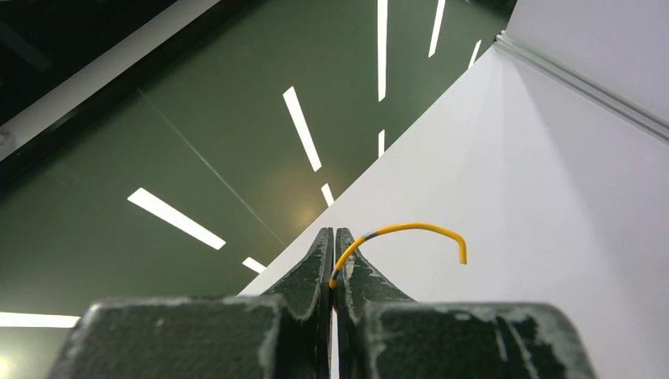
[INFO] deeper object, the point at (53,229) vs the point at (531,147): The point at (53,229).
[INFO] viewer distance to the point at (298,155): 1.8 meters.
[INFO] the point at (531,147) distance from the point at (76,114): 1.4 meters.
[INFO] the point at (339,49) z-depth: 1.7 meters.
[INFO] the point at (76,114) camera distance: 1.1 meters.
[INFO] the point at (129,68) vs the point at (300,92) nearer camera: The point at (129,68).
